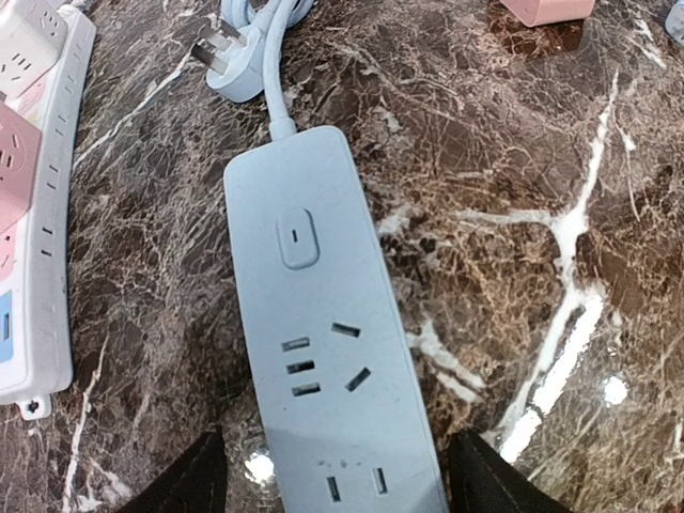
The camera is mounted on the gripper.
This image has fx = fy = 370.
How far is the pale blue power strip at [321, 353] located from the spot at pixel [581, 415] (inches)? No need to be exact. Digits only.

4

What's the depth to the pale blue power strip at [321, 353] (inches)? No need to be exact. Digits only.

4

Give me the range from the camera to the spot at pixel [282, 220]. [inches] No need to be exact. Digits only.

4

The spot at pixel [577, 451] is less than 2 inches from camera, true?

no

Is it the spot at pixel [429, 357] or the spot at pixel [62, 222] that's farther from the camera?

spot at pixel [62, 222]

